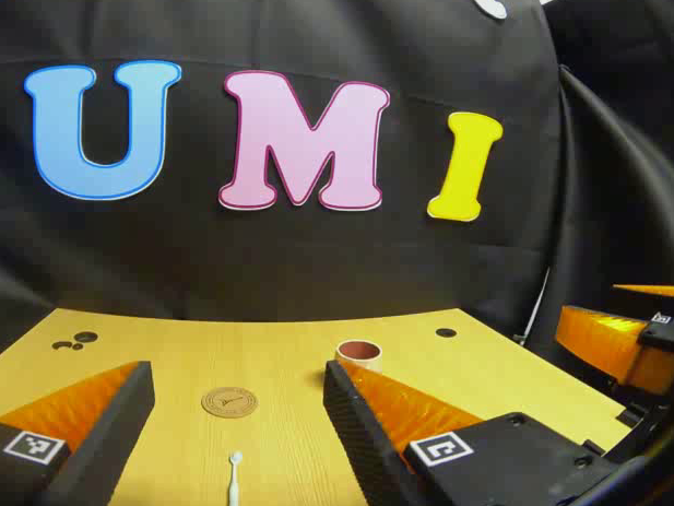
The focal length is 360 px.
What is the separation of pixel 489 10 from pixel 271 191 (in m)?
0.819

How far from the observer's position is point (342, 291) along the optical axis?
2.794 ft

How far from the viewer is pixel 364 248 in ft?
2.704

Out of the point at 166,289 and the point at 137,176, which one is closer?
the point at 137,176

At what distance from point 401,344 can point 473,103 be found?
2.238 feet

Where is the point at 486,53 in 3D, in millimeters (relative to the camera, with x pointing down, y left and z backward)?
(-570, -451, -745)

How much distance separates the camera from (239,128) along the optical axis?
2.054 feet

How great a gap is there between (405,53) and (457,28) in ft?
0.660

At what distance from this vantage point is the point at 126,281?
26.41 inches

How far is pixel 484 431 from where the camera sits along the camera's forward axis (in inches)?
3.43

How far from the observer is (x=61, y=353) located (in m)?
0.494

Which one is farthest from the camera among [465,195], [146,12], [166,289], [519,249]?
[519,249]

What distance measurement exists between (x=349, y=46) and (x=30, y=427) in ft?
2.697

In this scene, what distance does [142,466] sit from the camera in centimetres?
32.0

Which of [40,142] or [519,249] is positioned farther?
[519,249]

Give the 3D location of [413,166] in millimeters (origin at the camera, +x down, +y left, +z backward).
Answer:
(-222, -188, -794)

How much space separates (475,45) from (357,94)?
1.334ft

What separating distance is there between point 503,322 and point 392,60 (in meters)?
0.947

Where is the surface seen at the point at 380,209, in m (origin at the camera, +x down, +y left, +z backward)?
(-0.111, -0.103, -0.801)

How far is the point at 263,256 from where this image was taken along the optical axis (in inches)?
29.70

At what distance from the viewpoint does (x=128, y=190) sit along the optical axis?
0.577m

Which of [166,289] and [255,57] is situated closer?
[255,57]

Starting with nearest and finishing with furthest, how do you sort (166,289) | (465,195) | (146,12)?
1. (146,12)
2. (166,289)
3. (465,195)
